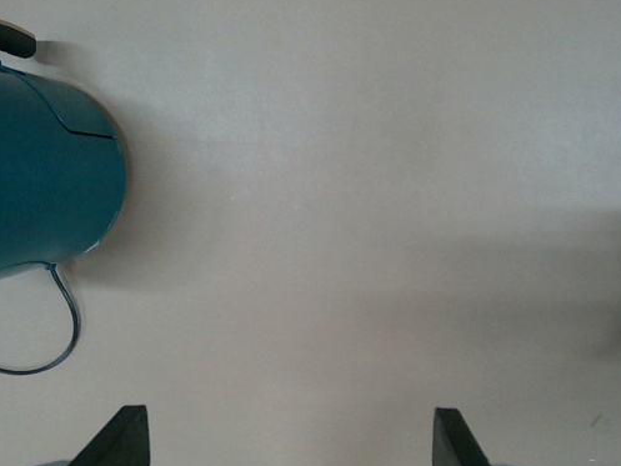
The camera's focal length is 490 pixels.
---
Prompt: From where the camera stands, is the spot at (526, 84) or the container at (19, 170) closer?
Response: container at (19, 170)

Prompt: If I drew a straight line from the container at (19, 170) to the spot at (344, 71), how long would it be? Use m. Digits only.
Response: 0.371

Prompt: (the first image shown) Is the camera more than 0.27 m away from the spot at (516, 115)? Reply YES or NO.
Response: YES

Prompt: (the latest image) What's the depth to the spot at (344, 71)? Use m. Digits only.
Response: 0.601

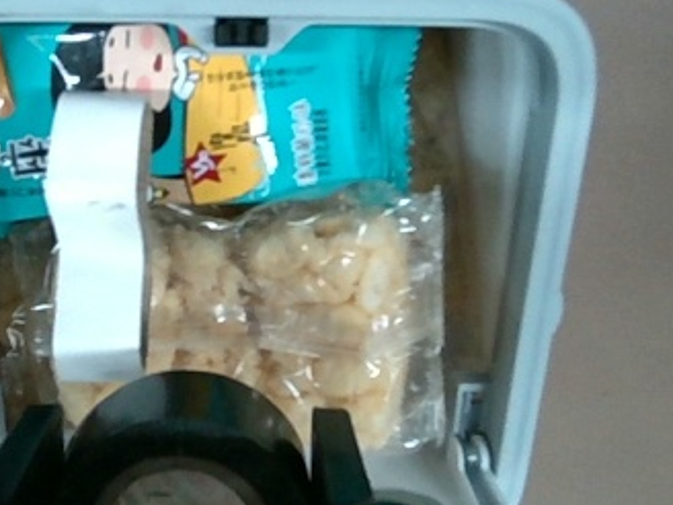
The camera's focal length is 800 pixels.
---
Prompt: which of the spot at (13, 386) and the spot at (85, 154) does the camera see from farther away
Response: spot at (13, 386)

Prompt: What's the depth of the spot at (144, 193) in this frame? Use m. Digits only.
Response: 0.165

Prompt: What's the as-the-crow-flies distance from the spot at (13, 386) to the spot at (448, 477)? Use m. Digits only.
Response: 0.109

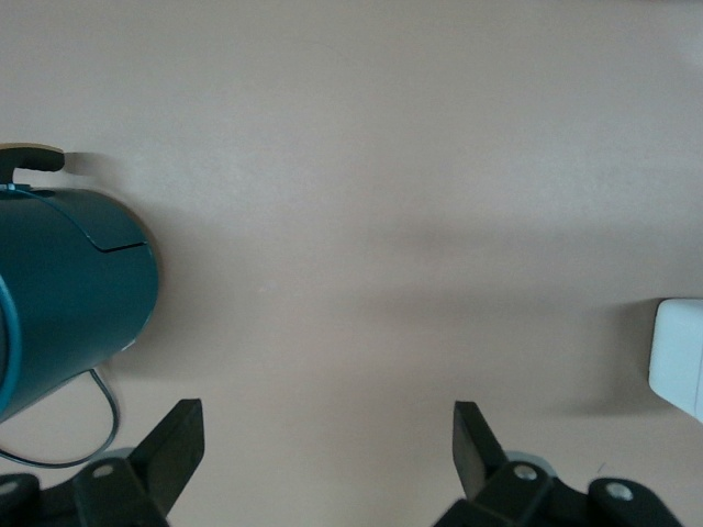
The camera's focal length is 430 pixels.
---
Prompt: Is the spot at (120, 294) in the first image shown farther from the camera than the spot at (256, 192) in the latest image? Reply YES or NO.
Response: YES

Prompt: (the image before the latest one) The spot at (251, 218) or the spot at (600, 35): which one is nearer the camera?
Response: spot at (251, 218)

